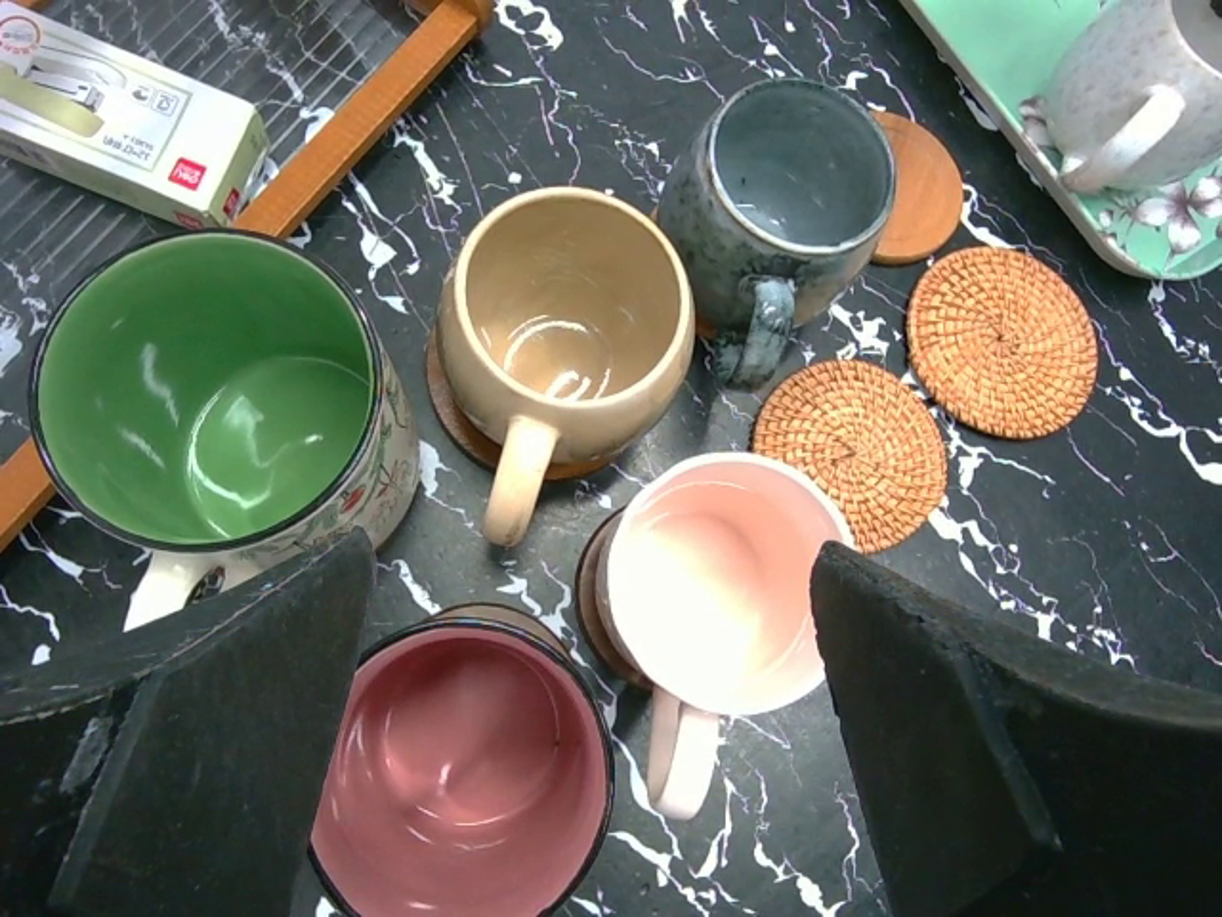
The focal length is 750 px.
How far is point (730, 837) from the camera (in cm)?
32.5
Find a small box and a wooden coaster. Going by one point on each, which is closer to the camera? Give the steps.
Small box: at (96, 115), depth ≈ 31.7 cm
Wooden coaster: at (1003, 348), depth ≈ 38.8 cm
Comparison: 31.7 < 38.8
Closer to the camera: small box
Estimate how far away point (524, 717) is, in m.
0.32
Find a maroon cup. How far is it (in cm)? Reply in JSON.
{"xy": [468, 791], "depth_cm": 30.9}
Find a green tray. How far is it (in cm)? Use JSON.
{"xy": [1003, 46], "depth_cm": 43.4}
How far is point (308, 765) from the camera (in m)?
0.12
